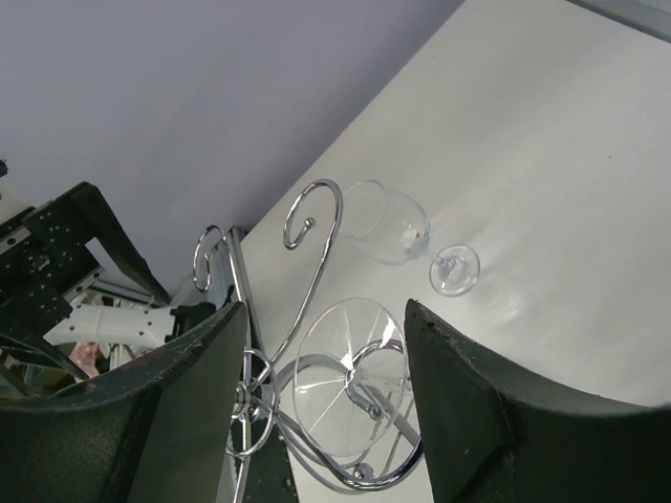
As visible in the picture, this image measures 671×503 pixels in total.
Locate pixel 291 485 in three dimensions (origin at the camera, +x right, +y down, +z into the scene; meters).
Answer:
(-0.062, 0.331, 0.585)

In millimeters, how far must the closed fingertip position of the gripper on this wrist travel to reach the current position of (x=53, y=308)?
322

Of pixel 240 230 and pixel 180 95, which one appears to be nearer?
pixel 180 95

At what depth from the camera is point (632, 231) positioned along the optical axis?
41.0 cm

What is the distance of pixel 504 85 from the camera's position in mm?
581

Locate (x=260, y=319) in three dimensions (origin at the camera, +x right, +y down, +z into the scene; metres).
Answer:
(-0.142, 0.121, 0.777)

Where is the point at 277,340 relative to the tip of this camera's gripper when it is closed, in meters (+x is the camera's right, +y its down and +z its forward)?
(-0.099, 0.130, 0.574)

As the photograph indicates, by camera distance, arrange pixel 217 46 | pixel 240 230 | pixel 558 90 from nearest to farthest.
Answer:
pixel 558 90 < pixel 217 46 < pixel 240 230

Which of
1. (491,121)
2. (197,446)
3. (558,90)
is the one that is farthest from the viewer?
(491,121)

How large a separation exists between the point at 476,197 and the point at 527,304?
164 mm

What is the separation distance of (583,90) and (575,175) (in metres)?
0.12

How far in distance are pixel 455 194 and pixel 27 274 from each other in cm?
49.6

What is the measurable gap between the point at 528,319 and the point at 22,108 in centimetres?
81.2

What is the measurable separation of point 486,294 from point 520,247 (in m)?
0.07

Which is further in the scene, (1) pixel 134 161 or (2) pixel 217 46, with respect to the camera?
(1) pixel 134 161

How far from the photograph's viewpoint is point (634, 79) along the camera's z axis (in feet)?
1.51

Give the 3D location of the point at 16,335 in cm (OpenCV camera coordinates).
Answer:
(-25.9, 6.6, 32.9)

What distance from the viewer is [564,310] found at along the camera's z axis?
0.43 meters

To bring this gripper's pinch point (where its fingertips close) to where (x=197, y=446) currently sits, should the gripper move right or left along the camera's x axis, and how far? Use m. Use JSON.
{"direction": "left", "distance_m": 0.028}

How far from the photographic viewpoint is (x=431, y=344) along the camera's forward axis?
11.0 centimetres

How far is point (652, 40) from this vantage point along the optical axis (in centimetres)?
46.1

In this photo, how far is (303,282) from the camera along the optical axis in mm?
729

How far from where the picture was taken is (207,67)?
707mm

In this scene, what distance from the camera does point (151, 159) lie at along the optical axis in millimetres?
791

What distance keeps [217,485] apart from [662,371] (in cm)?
40.6

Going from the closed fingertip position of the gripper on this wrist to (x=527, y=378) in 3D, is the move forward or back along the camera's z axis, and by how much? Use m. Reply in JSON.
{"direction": "back", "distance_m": 0.067}

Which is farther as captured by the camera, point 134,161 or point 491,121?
point 134,161
